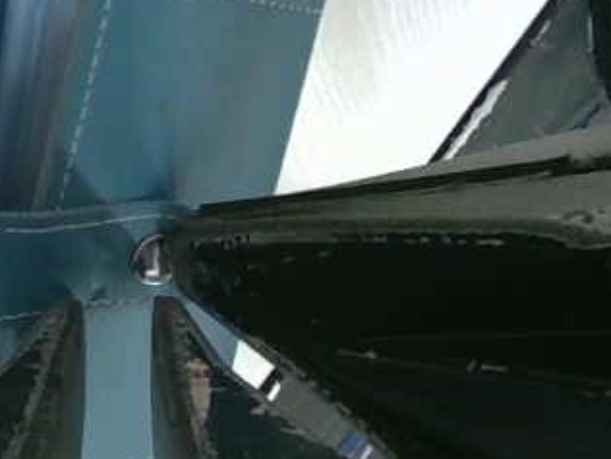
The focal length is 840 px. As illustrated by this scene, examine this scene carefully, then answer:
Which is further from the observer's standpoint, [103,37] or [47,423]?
[103,37]

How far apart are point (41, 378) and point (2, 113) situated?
0.055 meters

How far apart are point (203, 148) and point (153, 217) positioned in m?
0.019

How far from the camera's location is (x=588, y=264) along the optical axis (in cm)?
12.1

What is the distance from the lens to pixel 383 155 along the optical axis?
9.73 inches

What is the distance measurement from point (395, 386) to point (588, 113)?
0.236 metres

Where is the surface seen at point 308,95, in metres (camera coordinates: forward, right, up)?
(0.208, 0.000, 0.033)

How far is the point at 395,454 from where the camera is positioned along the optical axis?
14.4 centimetres

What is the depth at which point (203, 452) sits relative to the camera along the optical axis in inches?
3.12

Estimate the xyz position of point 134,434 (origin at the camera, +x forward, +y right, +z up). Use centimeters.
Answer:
(17.2, -3.6, -4.3)

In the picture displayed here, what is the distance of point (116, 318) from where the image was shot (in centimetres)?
15.6

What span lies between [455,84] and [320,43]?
73mm

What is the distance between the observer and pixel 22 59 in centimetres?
13.2

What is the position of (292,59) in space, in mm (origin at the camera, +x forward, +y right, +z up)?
(180, -3, 36)

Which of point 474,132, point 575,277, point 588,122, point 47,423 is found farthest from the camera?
point 588,122

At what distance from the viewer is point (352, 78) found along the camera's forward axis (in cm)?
22.0

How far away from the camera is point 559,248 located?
12.1cm

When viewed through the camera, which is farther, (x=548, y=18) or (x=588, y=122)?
(x=588, y=122)

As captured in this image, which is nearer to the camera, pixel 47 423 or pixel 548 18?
pixel 47 423

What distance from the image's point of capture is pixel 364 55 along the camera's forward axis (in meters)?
0.221

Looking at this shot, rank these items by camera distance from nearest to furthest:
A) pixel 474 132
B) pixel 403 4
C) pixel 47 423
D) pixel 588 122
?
pixel 47 423 → pixel 403 4 → pixel 474 132 → pixel 588 122

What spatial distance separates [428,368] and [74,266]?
0.061 metres

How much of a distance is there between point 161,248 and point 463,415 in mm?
59
